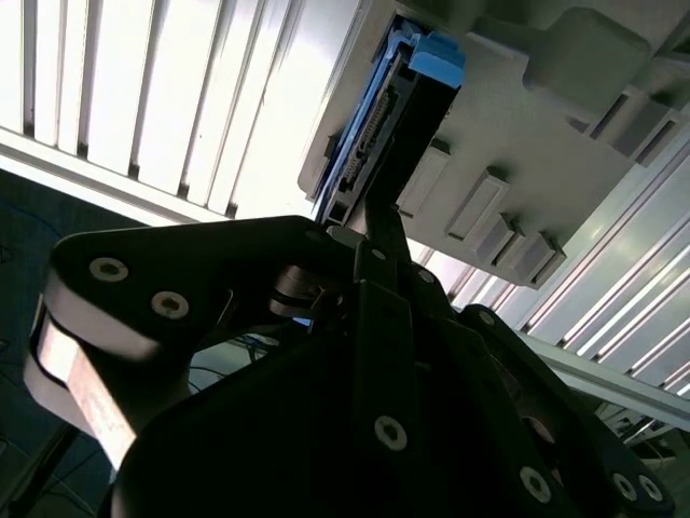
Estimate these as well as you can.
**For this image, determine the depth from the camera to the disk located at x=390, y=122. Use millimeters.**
143

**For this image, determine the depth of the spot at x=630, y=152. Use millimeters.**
266

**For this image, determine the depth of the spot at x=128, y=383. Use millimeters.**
71

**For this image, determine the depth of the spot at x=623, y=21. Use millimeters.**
246

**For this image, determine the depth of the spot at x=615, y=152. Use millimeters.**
286

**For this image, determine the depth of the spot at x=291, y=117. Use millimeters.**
298

